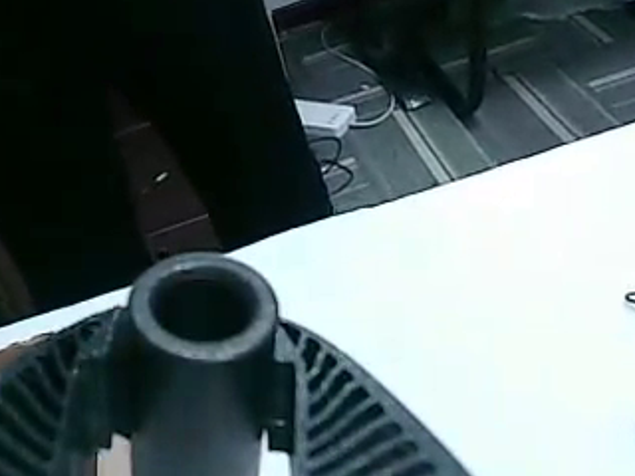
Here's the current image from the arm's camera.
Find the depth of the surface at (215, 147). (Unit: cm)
94.7cm
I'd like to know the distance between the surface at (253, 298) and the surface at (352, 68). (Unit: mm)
1726mm
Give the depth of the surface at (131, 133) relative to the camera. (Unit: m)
0.999m
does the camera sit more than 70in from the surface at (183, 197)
No
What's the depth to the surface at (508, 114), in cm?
159.3cm
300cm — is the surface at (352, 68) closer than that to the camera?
Yes
